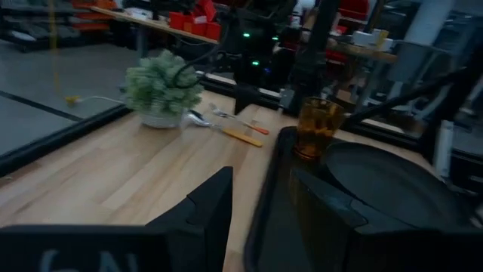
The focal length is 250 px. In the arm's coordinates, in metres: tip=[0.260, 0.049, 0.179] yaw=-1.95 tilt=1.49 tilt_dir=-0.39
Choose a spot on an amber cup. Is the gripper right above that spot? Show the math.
Amber cup: at (321, 116)
Spot straight below the gripper: below the picture
Gap right in the picture ≈ 0.154 m
Gap up in the picture ≈ 0.351 m
Picture right, in the arm's axes = (cos(yaw), sin(yaw)) = (cos(-1.95), sin(-1.95)) = (-0.370, -0.929)
Picture up, in the arm's axes = (-sin(yaw), cos(yaw)) = (0.929, -0.370)
Move = gap right × picture right + gap up × picture up = 0.154 × (-0.370, -0.929) + 0.351 × (0.929, -0.370) = (0.269, -0.273) m
Goal = tip + move = (0.260, 0.049) + (0.269, -0.273) = (0.529, -0.224) m
Length of the move = √(0.269² + (-0.273)²) = 0.383 m
Lined up (within 0.02 m)? 0.383 ≥ 0.02, so no
